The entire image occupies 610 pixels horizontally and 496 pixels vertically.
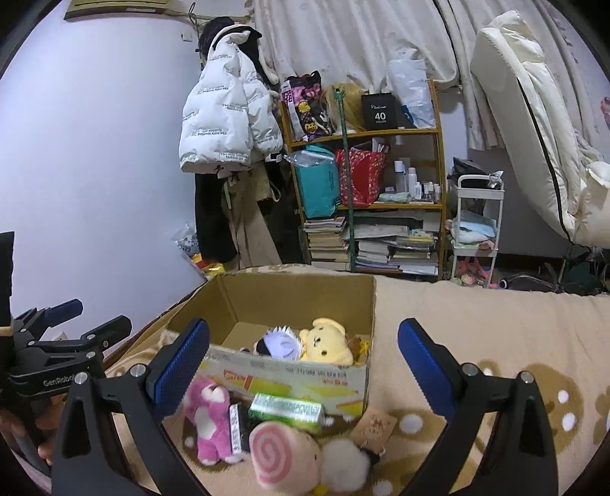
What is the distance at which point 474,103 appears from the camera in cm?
69.7

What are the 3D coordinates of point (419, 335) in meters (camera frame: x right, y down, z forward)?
(0.049, 0.034, 0.086)

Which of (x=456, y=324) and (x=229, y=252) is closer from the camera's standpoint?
(x=456, y=324)

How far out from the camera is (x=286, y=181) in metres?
1.25

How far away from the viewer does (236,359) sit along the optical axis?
21.5cm

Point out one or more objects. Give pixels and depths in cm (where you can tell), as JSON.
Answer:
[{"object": "white-haired plush doll", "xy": [280, 342], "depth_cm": 28.7}, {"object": "yellow plush bear", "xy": [328, 342], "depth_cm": 28.1}, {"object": "pink-swirl round plush", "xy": [283, 458]}]

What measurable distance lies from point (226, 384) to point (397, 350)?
0.800ft

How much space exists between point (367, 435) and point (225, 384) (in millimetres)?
189

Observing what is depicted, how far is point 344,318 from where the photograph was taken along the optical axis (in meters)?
0.33

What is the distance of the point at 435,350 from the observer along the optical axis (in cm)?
7.5

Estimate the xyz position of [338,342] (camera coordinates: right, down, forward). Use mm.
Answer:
(43, 112, 281)

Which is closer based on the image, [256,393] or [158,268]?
[256,393]

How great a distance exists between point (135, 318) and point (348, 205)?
119.2 cm

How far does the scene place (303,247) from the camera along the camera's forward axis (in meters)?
1.23

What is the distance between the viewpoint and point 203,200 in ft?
3.37

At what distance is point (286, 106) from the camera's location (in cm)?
92.3

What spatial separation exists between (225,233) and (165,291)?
19.07 inches

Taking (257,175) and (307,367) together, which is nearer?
(307,367)
